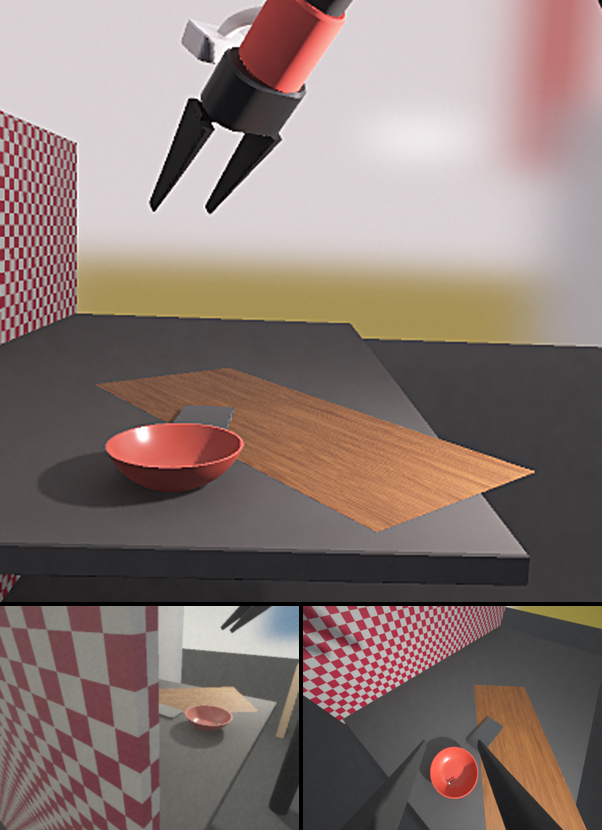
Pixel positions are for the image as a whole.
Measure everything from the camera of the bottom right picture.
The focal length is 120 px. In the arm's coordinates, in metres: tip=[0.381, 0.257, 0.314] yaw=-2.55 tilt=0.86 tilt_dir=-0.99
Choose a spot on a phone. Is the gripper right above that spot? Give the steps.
Phone: at (485, 733)
Where the gripper would land, going straight down: (450, 777)
Gap right in the picture: about 0.141 m
Gap up in the picture: about 0.161 m
Picture right, in the arm's axes = (cos(yaw), sin(yaw)) = (cos(-2.55), sin(-2.55)) = (-0.830, -0.558)
Picture up, in the arm's axes = (-sin(yaw), cos(yaw)) = (0.558, -0.830)
Move = gap right * picture right + gap up * picture up = 0.141 * (-0.830, -0.558) + 0.161 * (0.558, -0.830) = (-0.027, -0.212) m
Goal = tip + move = (0.381, 0.257) + (-0.027, -0.212) = (0.354, 0.045) m
Distance to move = sqrt((-0.027)^2 + (-0.212)^2) = 0.214 m
Lined up (within 0.02 m)? 0.214 >= 0.02, so no
